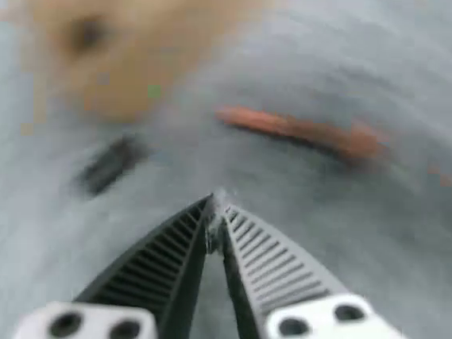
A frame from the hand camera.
Can you tell me whether the loose bolt at (299, 129) or the grey worktop at (428, 219) is closer to the camera?
the grey worktop

The lone black sleeve at (110, 166): how long? No need to be exact.
roughly 46mm

what depth is the lone black sleeve at (110, 166) at
No need to be exact.
roughly 208mm

